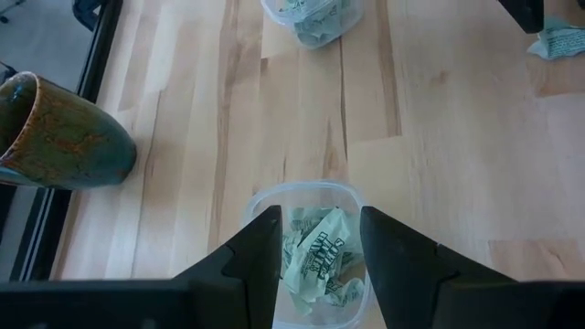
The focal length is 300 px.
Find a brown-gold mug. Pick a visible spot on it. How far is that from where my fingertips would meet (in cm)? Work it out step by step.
Where the fingertips would meet: pixel (322, 219), depth ≈ 11.0 cm
Brown-gold mug: pixel (55, 129), depth ≈ 25.1 cm
Ahead = object depth - fingertip depth = 25.1 - 11.0 = 14.1 cm
Right of the fingertips ≈ -21.6 cm
Down from the fingertips ≈ -5.2 cm
Distance = √(ahead² + right² + down²) = √(14.1² + (-21.6)² + (-5.2)²) = 26.3 cm
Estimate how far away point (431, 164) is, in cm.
20.8
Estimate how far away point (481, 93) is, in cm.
21.0
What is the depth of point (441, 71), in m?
0.227
